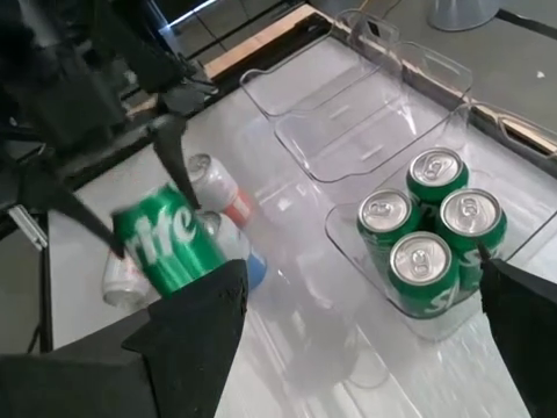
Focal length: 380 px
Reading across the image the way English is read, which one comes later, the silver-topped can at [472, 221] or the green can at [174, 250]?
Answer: the silver-topped can
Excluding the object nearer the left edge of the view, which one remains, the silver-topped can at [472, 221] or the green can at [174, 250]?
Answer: the silver-topped can
